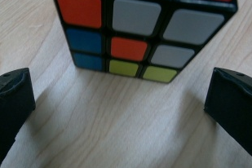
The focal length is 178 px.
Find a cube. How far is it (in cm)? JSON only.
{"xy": [142, 26], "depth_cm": 6.2}
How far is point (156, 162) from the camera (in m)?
0.086
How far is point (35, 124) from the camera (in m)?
0.093
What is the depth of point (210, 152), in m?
0.087
